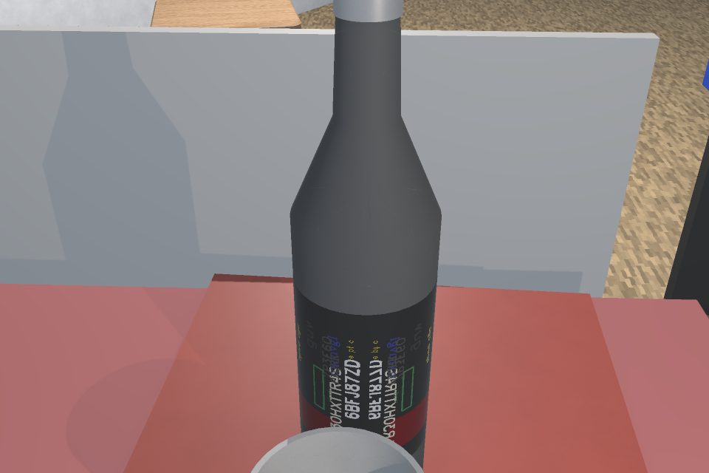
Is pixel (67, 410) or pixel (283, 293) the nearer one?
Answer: pixel (67, 410)
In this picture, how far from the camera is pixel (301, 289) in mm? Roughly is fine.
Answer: 361
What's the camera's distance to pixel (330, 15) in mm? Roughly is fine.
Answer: 4005
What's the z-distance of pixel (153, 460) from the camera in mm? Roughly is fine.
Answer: 462
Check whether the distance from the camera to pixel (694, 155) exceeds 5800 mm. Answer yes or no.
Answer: No
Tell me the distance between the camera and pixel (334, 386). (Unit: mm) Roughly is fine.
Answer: 375
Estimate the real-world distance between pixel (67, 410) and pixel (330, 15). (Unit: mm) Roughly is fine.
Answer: 3758
